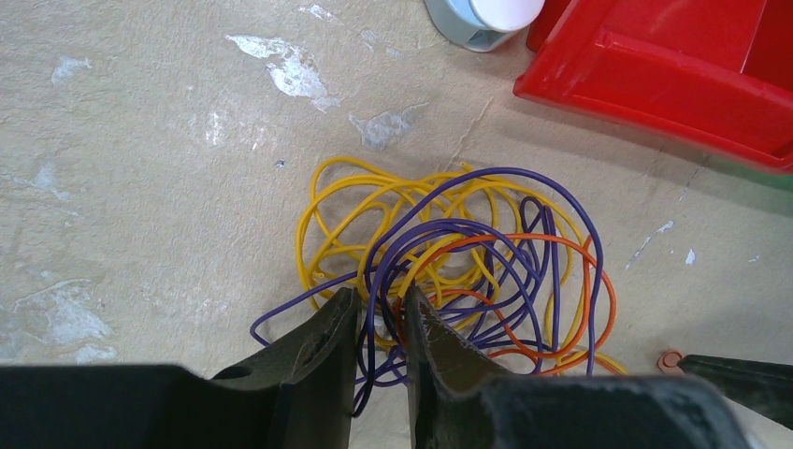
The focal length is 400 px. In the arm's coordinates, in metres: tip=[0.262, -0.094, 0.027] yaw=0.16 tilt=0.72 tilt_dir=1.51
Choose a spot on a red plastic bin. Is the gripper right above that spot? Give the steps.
Red plastic bin: at (670, 65)
Spot straight below the gripper: (381, 296)
Error right in the picture ≈ 0.084 m
Error up in the picture ≈ 0.078 m
Picture right, in the arm's axes = (cos(yaw), sin(yaw)) = (cos(0.16), sin(0.16)) = (0.987, 0.159)
Picture up, in the arm's axes = (-sin(yaw), cos(yaw)) = (-0.159, 0.987)
Move = error right × picture right + error up × picture up = 0.084 × (0.987, 0.159) + 0.078 × (-0.159, 0.987) = (0.071, 0.090) m
New position = tip + move = (0.262, -0.094) + (0.071, 0.090) = (0.333, -0.004) m
Length of the move = √(0.071² + 0.090²) = 0.115 m
Lined up (within 0.02 m)? 0.115 ≥ 0.02, so no
